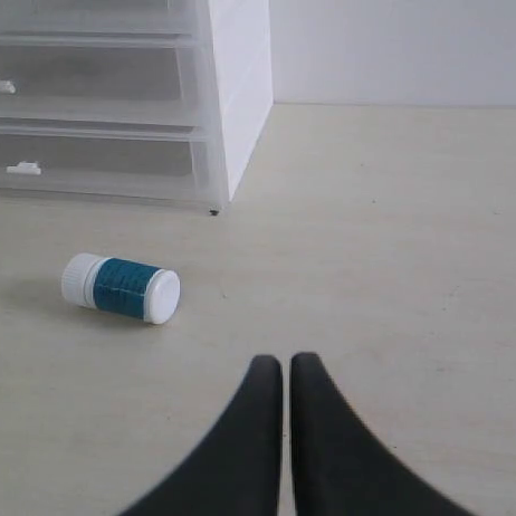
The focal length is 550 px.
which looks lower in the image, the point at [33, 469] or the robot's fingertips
the point at [33, 469]
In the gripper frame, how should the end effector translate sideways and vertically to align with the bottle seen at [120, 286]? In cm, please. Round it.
left 11 cm, down 8 cm
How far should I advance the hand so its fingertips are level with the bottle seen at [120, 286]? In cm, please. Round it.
about 23 cm
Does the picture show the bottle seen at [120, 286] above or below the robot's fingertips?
above
